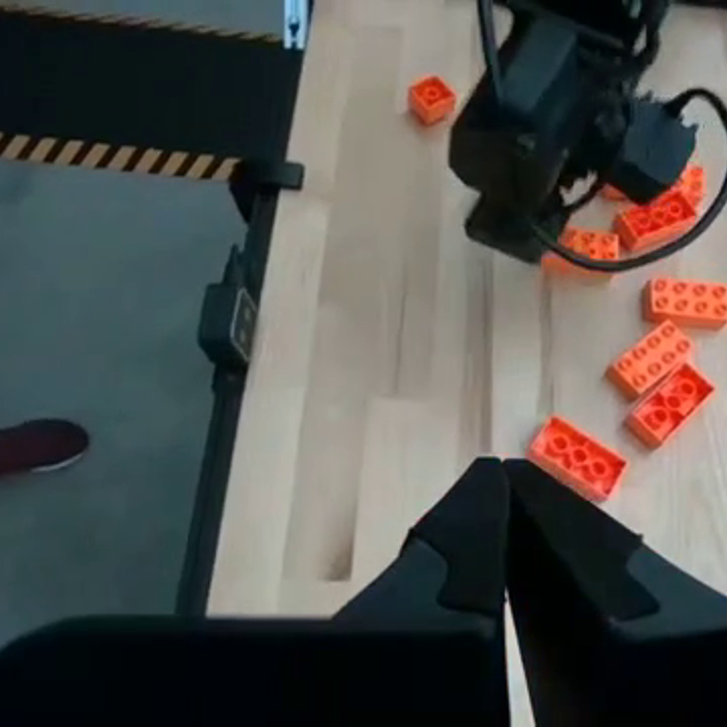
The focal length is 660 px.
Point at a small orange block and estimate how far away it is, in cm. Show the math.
Position in the image: (568, 453)
Endpoints: (537, 435), (617, 485)
Span in pixels = sqrt((617 - 537)^2 + (485 - 435)^2) = 94 px
Real span ≈ 6.6 cm
Depth = focal length * real span / span in pixels = 660 * 6.6 / 94 = 46.3 cm
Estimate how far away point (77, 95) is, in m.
1.64
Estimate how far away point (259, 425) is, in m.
0.47
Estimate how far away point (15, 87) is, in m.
1.64
